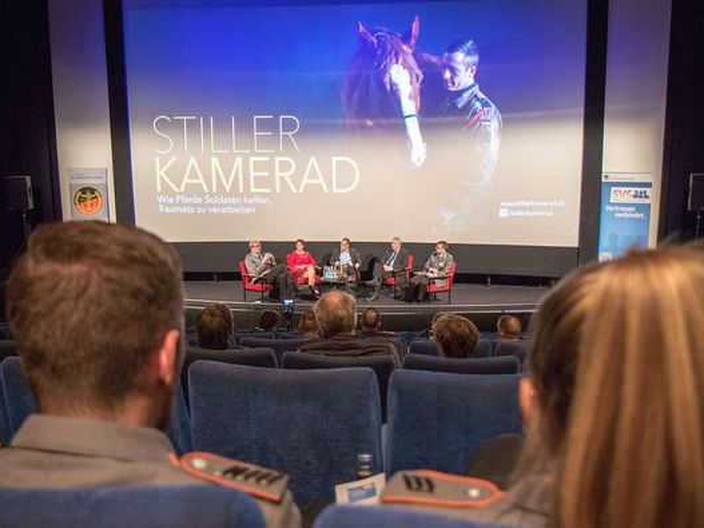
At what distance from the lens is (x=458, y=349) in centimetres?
345

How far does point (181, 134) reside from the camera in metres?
10.8

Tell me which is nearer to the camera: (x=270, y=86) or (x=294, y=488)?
(x=294, y=488)

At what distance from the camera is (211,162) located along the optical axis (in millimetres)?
10799

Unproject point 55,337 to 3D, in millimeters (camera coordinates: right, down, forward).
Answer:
(-515, 128, 1024)

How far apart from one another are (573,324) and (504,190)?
9970 mm

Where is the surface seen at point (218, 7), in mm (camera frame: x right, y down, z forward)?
(-2382, -4581, 10434)

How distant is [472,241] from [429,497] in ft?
32.7

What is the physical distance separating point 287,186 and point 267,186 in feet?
1.23

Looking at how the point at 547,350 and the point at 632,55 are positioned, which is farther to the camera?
the point at 632,55

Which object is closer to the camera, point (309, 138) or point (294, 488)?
point (294, 488)

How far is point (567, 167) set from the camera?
1009 centimetres

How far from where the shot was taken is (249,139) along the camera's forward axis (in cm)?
1073

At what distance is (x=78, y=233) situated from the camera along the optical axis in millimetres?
1068

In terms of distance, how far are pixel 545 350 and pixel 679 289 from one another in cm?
22

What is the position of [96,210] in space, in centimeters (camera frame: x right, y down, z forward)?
(-467, -98, 1076)

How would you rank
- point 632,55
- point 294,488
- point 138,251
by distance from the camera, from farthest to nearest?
point 632,55, point 294,488, point 138,251

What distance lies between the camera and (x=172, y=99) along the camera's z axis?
10708 mm

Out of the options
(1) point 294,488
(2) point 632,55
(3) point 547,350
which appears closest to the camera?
(3) point 547,350

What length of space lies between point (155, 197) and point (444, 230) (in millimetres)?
5438

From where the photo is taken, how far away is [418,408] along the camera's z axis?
7.37ft

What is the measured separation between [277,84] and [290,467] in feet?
30.8

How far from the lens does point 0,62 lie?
1005 cm
